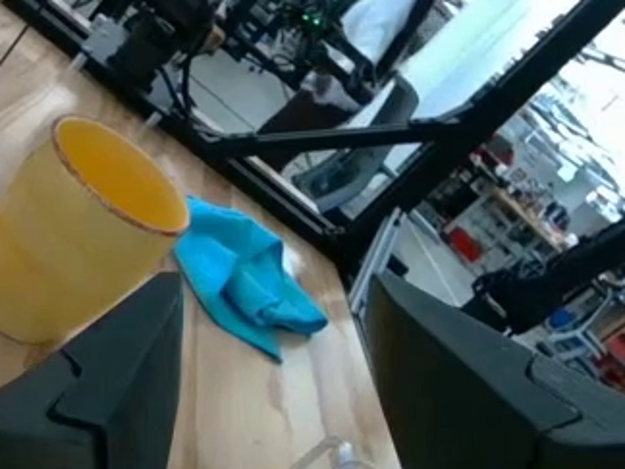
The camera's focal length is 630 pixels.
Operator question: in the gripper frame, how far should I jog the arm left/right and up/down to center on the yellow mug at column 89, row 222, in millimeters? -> 76 mm left and 57 mm down
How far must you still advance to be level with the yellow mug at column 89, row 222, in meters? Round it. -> 0.18 m
